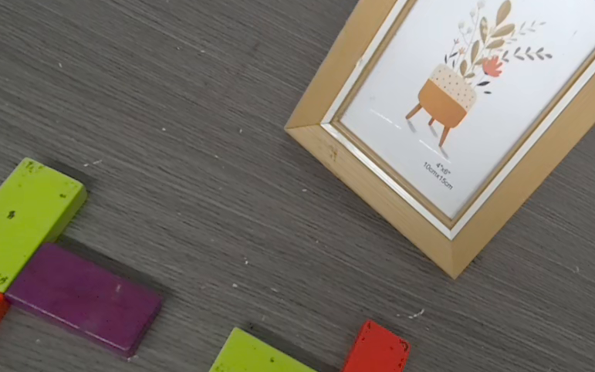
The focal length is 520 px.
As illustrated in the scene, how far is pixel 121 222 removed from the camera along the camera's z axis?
1.009ft

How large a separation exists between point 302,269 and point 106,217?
0.348 ft

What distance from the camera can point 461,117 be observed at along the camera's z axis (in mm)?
291

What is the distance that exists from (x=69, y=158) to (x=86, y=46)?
7.5cm

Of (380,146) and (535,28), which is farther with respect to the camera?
(380,146)

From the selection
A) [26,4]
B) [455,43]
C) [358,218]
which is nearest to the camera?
[455,43]

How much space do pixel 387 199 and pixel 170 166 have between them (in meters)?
0.13

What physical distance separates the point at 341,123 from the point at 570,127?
13.7 centimetres

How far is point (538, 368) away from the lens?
0.31 meters

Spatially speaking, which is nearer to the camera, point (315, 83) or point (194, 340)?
point (194, 340)

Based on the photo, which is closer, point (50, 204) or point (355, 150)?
point (50, 204)

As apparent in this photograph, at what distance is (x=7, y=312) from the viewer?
27.9 cm

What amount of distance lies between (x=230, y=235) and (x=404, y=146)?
0.371ft

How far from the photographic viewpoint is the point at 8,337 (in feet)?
0.90

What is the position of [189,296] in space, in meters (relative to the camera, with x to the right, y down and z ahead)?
(-0.054, 0.055, 0.294)

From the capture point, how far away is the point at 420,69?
295mm

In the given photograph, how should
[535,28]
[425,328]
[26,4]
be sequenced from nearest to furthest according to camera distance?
[535,28] → [425,328] → [26,4]

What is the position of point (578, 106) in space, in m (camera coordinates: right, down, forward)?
(0.149, -0.040, 0.253)

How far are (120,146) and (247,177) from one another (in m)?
0.07

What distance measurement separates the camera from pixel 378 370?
276 mm

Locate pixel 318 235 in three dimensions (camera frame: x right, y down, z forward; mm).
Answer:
(15, 28, 323)

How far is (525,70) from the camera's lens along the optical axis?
0.27m

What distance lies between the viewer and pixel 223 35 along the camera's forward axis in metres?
0.38
